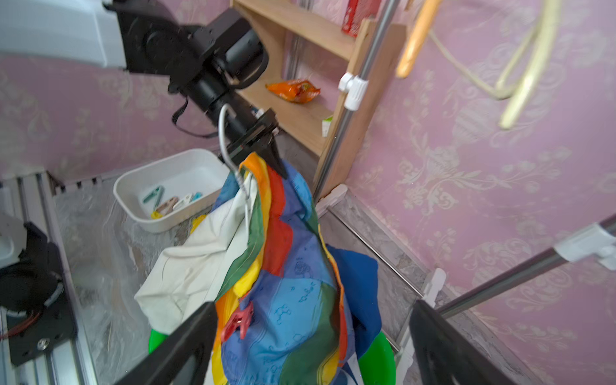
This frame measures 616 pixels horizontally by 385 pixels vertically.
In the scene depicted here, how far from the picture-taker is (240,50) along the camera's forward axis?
11.31 inches

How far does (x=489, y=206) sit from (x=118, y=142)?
0.986 m

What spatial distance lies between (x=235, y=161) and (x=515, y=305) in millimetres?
743

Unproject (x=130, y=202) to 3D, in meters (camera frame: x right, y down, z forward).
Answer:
(-0.431, 0.022, 0.543)

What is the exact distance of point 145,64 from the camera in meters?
0.238

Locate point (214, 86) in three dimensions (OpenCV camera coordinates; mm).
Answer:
(-127, -135, 300)

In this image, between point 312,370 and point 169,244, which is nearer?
point 312,370

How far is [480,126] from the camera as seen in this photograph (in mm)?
485

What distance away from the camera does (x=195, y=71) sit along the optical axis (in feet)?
0.882

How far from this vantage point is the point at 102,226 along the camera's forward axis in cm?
51.4

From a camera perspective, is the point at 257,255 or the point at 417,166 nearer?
the point at 257,255

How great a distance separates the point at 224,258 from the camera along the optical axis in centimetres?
36.9

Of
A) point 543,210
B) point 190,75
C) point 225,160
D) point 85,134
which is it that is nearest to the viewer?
point 190,75

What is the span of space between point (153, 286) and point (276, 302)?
0.794 ft

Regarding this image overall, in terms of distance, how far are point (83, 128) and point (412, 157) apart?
86.1 centimetres

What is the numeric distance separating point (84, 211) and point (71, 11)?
0.499 metres

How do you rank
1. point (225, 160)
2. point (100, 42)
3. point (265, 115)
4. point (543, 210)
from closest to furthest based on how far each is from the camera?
1. point (100, 42)
2. point (265, 115)
3. point (225, 160)
4. point (543, 210)

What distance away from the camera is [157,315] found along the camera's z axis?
36.1cm

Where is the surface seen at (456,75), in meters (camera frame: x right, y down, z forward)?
(0.335, -0.247, 0.488)

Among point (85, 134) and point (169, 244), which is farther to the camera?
point (85, 134)

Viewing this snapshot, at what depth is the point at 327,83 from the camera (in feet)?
2.478

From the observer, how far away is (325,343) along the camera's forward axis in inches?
9.89

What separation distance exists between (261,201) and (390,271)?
521 millimetres
